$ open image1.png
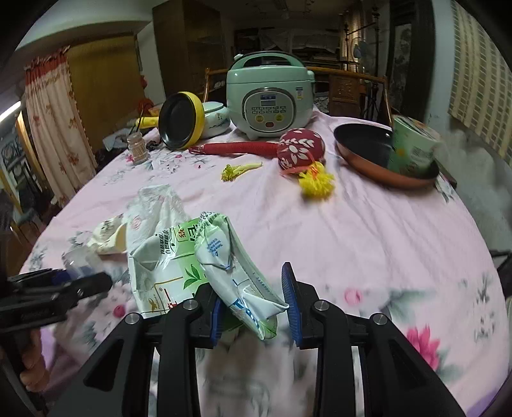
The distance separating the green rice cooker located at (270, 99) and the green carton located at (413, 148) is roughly 28.9 cm.
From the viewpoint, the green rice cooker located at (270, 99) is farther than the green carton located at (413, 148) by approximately 11.6 cm.
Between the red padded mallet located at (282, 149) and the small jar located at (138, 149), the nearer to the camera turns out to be the red padded mallet.
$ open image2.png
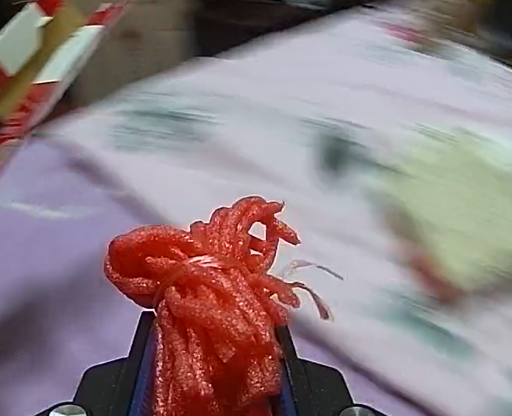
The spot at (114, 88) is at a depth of 196.1 cm.
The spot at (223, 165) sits 35.9 cm from the camera.
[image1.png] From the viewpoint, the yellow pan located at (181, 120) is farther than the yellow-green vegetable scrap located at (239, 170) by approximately 9.9 cm.
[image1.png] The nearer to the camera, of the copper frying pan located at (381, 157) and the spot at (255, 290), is the spot at (255, 290).
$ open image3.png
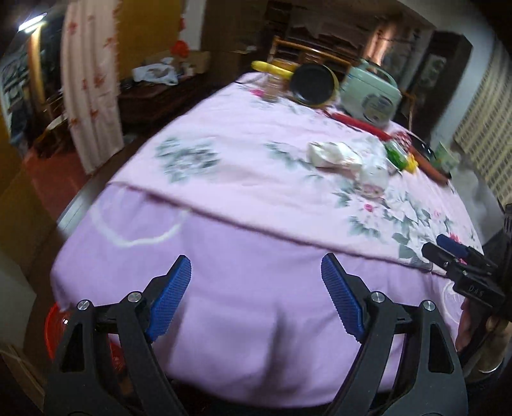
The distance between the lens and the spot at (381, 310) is 6.0 cm.
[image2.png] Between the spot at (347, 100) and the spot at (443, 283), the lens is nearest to the spot at (443, 283).
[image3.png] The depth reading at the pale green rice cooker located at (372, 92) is 46.8 cm.
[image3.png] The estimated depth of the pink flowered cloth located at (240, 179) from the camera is 27.1 cm.
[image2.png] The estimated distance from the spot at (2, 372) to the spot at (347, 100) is 36.1 cm.
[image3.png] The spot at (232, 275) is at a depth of 18.9 cm.
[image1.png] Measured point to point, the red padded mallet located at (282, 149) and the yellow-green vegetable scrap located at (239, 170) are 8.3 cm apart.
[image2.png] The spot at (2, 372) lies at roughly 22.0 cm from the camera.
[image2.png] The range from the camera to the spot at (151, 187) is 34.4 cm.
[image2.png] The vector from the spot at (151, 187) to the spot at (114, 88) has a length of 177.2 cm.
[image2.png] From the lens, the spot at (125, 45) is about 187.5 cm away.
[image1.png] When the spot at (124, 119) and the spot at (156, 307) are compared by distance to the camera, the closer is the spot at (156, 307).
